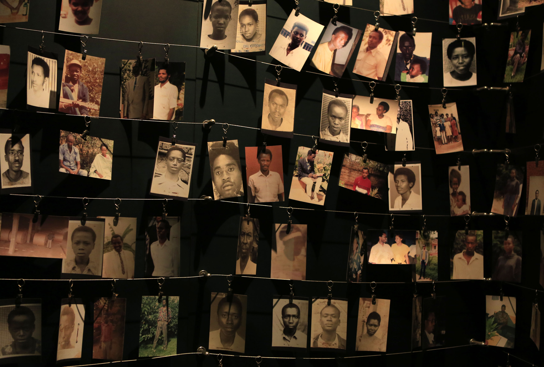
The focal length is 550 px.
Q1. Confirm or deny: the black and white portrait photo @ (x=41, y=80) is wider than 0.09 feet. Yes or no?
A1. yes

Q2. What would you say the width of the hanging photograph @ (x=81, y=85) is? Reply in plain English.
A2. To fit around the hanging photograph @ (x=81, y=85), the fingers should spread 0.3 feet.

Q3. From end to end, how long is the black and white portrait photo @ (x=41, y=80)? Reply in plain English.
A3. The real-world length of the black and white portrait photo @ (x=41, y=80) comes to approximately 0.5 feet.

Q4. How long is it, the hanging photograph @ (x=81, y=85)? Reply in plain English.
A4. The physical length of the hanging photograph @ (x=81, y=85) comes to roughly 0.5 feet.

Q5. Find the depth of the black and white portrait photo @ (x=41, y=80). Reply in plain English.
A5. The camera sees the black and white portrait photo @ (x=41, y=80) at a depth of 4.2 feet.

